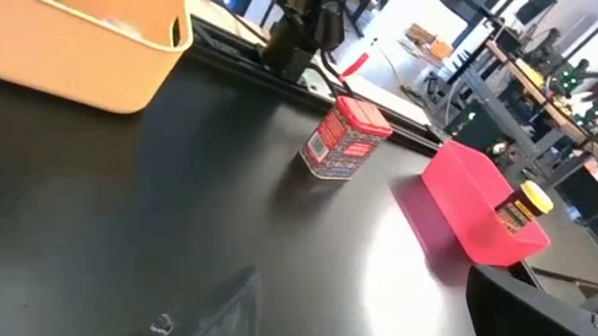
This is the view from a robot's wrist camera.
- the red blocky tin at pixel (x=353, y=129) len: 10.1 cm
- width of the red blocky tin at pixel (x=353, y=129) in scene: 6.5 cm
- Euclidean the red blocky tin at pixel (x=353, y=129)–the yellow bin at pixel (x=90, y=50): 23.1 cm
